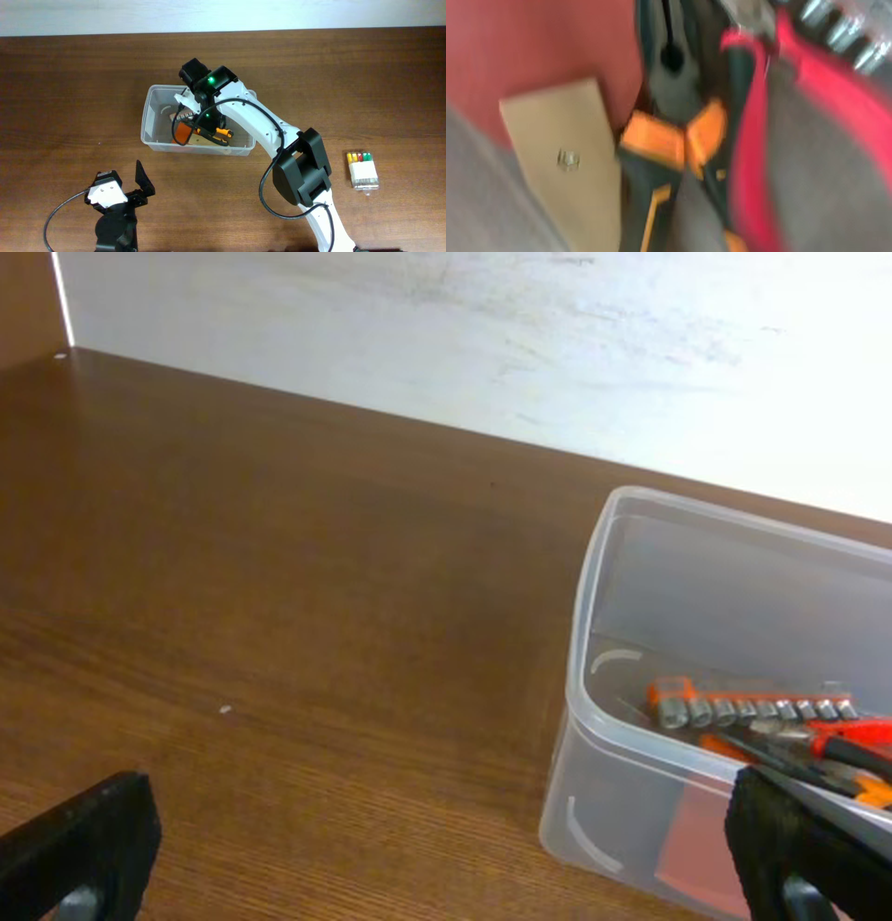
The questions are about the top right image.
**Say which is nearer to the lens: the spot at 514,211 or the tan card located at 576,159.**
The tan card located at 576,159.

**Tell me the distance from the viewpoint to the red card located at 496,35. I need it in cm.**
14.4 cm.

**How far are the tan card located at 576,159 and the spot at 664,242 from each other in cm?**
4.2 cm.

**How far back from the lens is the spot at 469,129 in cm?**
16.5 cm.

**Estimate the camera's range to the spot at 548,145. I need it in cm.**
14.2 cm.

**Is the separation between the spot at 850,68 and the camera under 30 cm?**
Yes.

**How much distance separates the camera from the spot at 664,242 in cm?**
13.5 cm.

